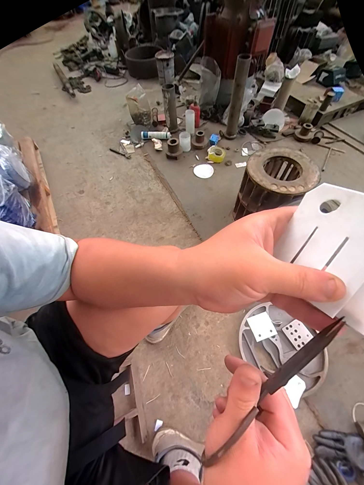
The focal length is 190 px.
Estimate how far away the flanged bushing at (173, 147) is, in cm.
124.2
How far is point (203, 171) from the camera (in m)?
1.216
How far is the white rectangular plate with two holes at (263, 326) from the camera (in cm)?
77.3
